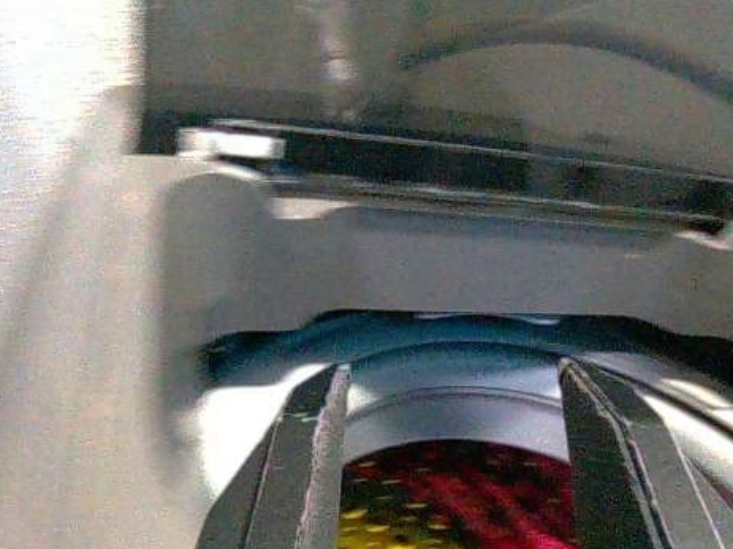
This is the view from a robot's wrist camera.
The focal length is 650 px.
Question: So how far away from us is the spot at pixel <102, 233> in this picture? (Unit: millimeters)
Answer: 239mm

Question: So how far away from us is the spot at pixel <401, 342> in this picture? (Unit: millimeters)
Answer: 445mm

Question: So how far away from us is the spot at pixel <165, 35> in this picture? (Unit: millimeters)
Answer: 313mm

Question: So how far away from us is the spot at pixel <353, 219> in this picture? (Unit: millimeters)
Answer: 364mm

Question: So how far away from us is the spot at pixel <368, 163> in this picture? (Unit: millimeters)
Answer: 362mm

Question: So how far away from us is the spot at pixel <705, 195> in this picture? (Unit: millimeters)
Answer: 427mm

